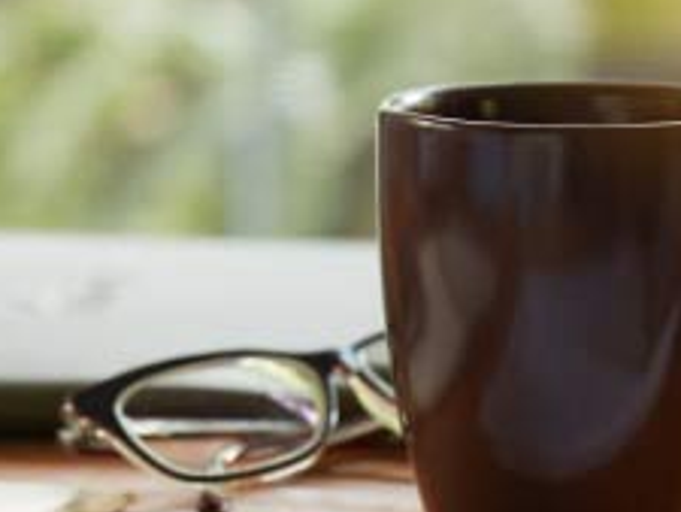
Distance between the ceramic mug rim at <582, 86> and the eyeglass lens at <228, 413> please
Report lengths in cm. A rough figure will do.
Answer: 15 centimeters
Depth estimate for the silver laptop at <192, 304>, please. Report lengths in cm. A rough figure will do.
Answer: 94 centimeters
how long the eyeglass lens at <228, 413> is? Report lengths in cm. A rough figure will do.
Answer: 5 centimeters
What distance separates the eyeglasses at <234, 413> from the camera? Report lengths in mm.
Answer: 864 millimeters
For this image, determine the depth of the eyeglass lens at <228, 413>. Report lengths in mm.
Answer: 865 millimeters
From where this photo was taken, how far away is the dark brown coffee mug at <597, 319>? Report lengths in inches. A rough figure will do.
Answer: 28 inches
